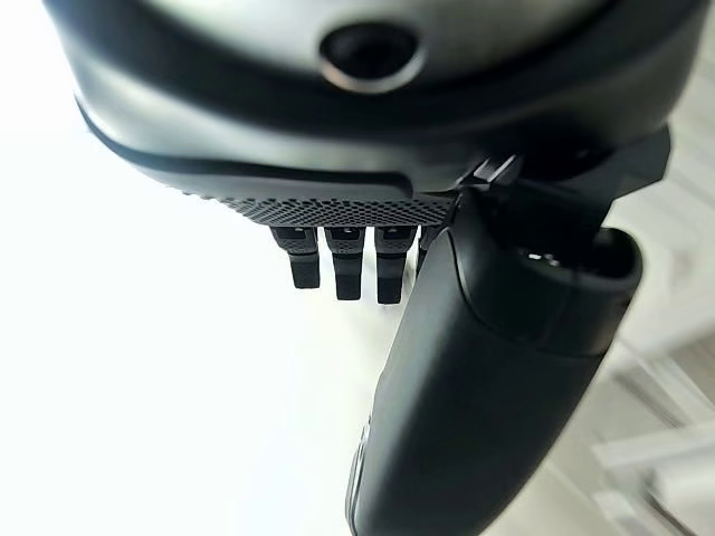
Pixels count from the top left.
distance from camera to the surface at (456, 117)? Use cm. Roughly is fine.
5 centimetres
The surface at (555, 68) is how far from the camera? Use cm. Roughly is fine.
5 centimetres
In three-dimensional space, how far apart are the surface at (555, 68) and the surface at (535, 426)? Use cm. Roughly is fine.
7 centimetres
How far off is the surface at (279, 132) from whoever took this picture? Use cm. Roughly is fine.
5 centimetres
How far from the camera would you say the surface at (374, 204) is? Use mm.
80 millimetres
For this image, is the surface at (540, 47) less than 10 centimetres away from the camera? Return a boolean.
True
